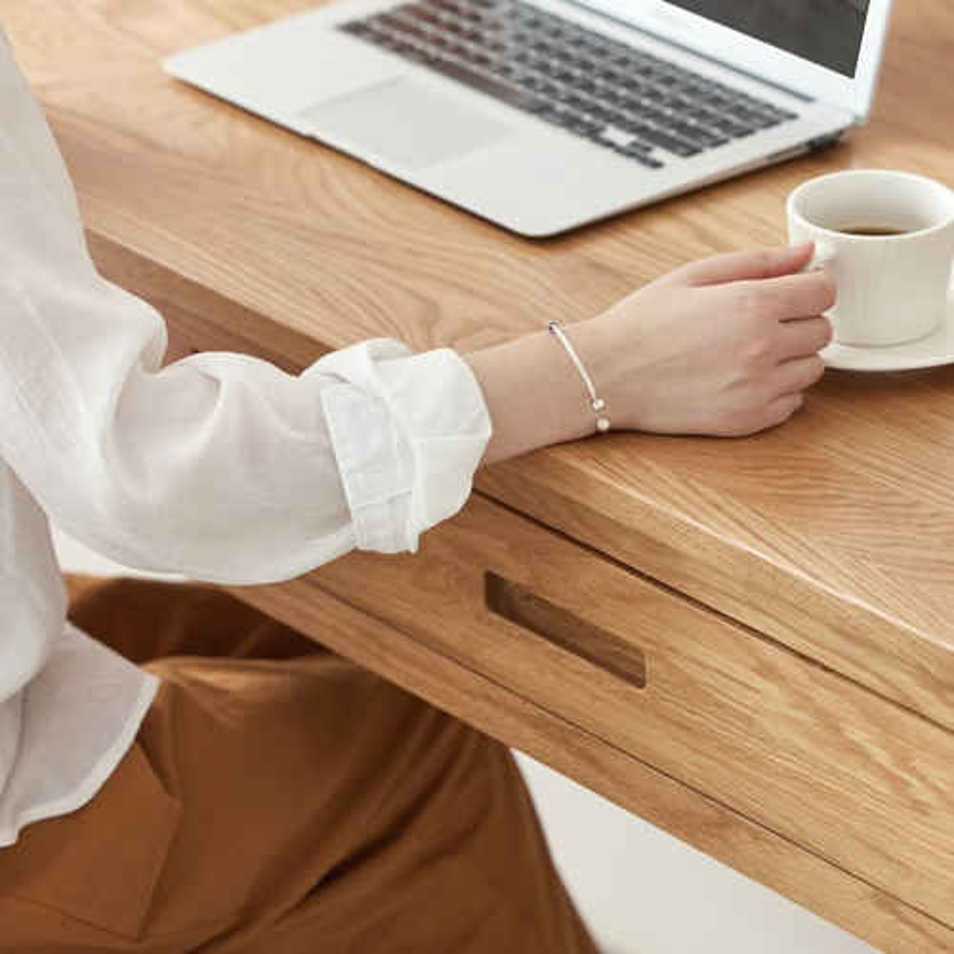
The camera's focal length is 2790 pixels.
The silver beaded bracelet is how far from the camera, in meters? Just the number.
1.36
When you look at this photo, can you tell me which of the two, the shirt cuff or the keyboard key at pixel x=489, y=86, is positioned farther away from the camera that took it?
keyboard key
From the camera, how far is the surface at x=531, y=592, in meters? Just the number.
1.44
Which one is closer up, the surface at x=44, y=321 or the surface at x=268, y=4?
surface at x=44, y=321
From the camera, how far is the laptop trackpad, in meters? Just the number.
1.63
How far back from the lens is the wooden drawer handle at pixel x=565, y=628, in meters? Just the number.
1.45
